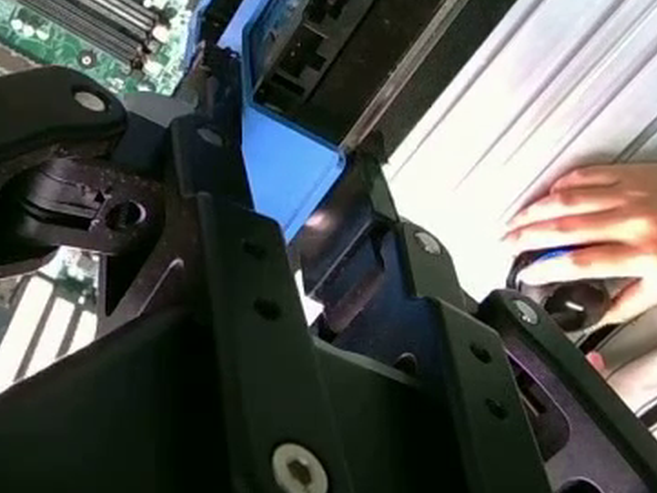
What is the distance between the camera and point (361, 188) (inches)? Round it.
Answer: Approx. 5 in
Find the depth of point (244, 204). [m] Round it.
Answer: Approx. 0.10 m
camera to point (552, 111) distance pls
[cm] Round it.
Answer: Approx. 47 cm
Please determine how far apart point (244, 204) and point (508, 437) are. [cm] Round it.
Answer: Approx. 4 cm
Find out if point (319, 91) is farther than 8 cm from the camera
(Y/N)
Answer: Y
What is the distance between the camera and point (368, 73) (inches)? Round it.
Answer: Approx. 5 in
